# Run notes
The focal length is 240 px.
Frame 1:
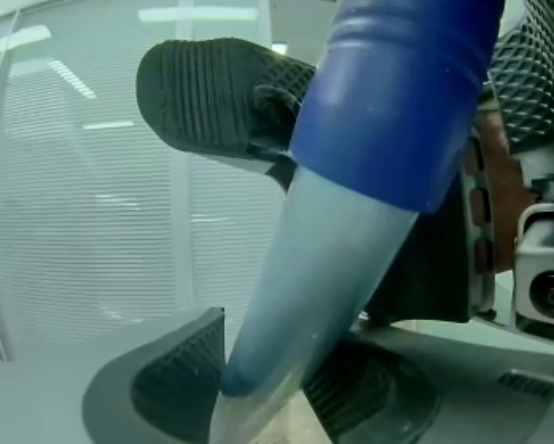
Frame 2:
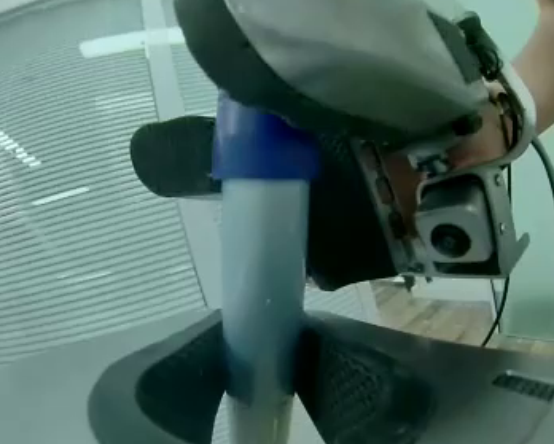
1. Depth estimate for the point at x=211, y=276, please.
675 millimeters
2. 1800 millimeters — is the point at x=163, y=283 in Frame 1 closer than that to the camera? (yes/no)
Yes
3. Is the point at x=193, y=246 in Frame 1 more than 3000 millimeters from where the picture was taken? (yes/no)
No
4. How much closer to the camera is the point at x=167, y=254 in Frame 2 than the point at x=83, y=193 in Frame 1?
330 millimeters
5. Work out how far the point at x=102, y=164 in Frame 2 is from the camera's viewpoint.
606 millimeters
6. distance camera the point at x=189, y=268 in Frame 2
660 millimeters
